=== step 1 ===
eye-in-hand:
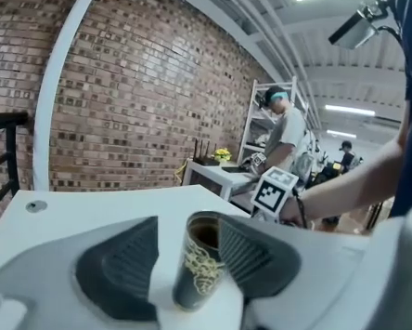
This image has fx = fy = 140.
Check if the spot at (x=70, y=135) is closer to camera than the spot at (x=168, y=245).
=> no
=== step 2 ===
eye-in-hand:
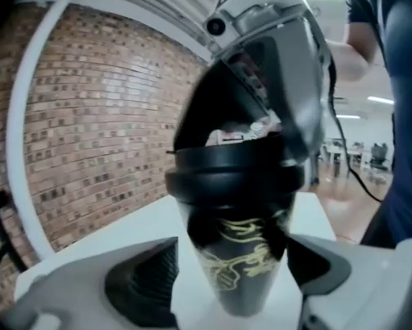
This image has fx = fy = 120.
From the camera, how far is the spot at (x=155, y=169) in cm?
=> 110.9 cm
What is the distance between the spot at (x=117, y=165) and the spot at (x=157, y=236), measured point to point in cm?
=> 81.5 cm
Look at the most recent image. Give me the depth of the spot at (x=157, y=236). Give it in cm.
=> 27.3 cm
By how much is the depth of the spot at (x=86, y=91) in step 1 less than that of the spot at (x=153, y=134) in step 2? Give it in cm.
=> 45.2 cm
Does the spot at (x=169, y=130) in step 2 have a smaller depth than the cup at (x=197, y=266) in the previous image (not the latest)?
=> no
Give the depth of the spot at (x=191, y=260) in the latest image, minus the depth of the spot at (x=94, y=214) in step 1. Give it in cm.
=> -12.0 cm
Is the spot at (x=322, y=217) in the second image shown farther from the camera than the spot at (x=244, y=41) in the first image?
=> no
